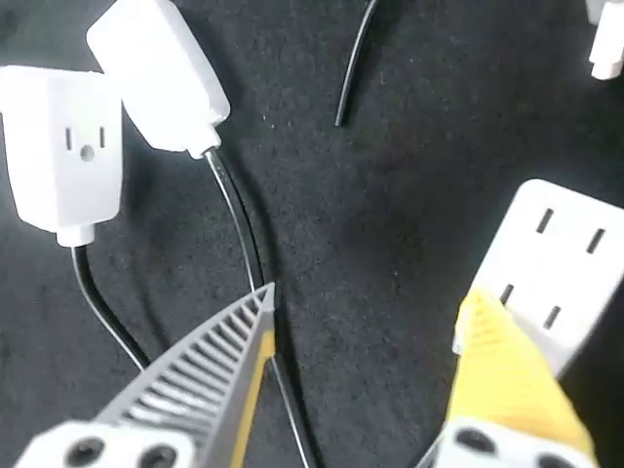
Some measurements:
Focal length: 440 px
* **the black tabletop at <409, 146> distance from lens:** 14.0 centimetres
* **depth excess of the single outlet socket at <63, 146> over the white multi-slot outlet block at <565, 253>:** 3.6 centimetres
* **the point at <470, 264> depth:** 13.9 centimetres
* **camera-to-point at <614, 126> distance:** 12.3 centimetres
